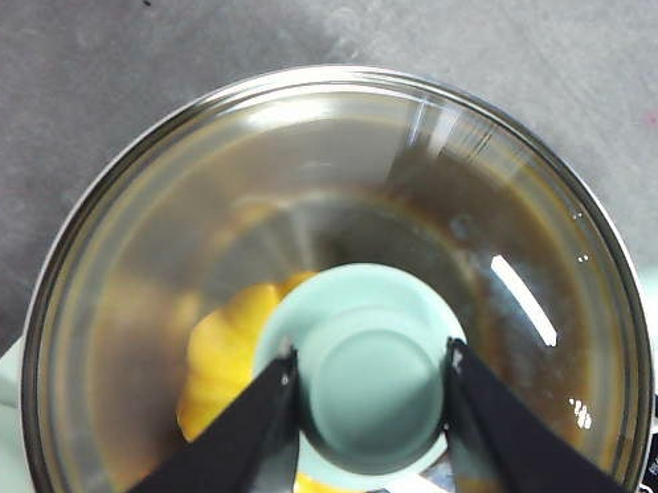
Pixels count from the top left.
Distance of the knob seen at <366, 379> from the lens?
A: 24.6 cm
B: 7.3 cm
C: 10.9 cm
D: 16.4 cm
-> C
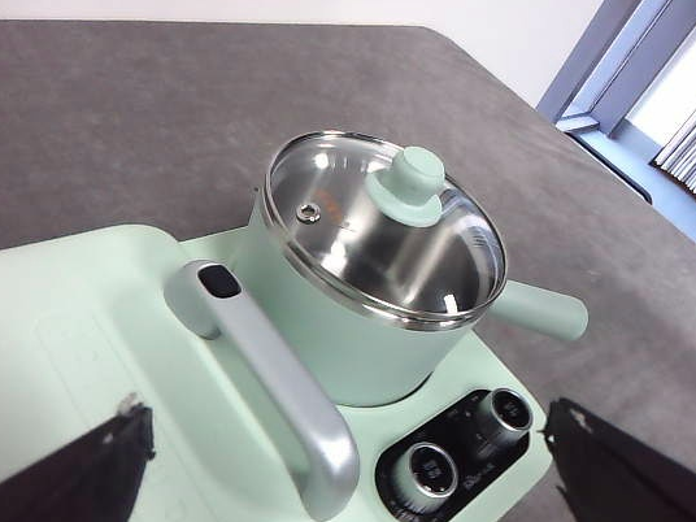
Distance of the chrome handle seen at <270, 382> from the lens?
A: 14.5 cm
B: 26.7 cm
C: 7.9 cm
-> B
